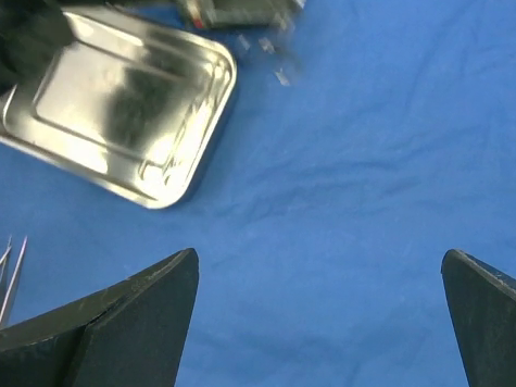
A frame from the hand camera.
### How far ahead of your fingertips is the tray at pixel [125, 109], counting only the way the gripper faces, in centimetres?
27.2 centimetres

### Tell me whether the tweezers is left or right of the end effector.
left

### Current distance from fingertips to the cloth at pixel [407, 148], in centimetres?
28.8 centimetres

